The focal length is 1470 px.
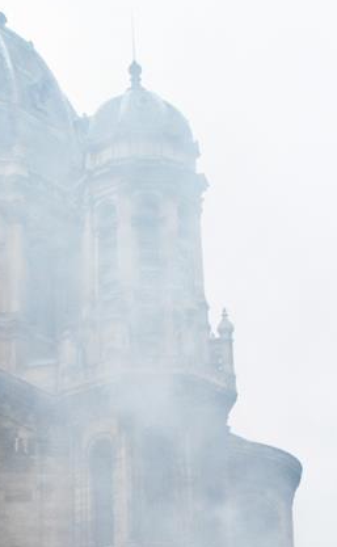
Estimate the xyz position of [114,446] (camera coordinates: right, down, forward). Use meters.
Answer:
(-1.14, 3.66, 30.83)

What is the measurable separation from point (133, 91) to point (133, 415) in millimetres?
9612

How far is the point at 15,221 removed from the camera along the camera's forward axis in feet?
139

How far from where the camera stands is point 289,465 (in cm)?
3659

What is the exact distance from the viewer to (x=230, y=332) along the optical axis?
3358 cm

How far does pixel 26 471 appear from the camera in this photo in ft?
104

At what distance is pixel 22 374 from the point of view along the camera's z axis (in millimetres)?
37686

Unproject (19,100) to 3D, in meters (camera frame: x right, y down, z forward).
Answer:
(-4.81, -5.55, 47.45)

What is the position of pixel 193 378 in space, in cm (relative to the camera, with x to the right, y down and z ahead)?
(53, 224, 3127)

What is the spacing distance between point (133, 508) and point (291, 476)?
7827mm

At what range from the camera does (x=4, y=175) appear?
1696 inches

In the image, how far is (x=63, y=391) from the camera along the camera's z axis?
32172 millimetres

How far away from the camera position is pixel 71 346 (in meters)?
32.7

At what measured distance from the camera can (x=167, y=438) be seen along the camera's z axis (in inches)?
1221
